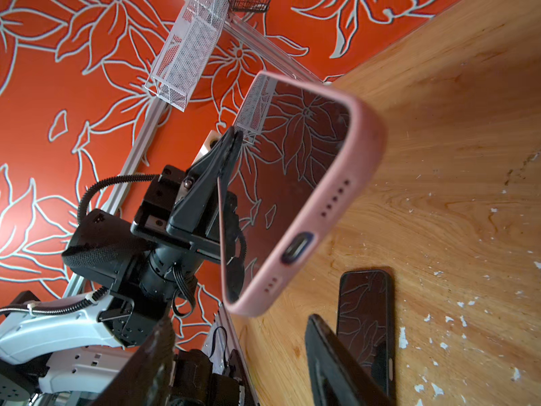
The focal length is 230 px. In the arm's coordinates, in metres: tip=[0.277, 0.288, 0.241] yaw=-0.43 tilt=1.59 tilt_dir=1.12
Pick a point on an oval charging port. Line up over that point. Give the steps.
Oval charging port: at (298, 246)
Spot straight below the gripper: below the image
Error right in the image ≈ 0.051 m
Error up in the image ≈ -0.015 m (measured parallel to the ground, though from here the point appears above the landing spot)
Image right, in the arm's axes = (cos(yaw), sin(yaw)) = (cos(-0.43), sin(-0.43)) = (0.909, -0.417)
Image up, in the arm's axes = (-sin(yaw), cos(yaw)) = (0.417, 0.909)
Move = error right × image right + error up × image up = 0.051 × (0.909, -0.417) + (-0.015) × (0.417, 0.909) = (0.040, -0.035) m
New position = tip + move = (0.277, 0.288) + (0.040, -0.035) = (0.317, 0.253) m
Length of the move = √(0.040² + (-0.035)²) = 0.053 m
Already lined up (within 0.02 m)? 0.053 ≥ 0.02, so no
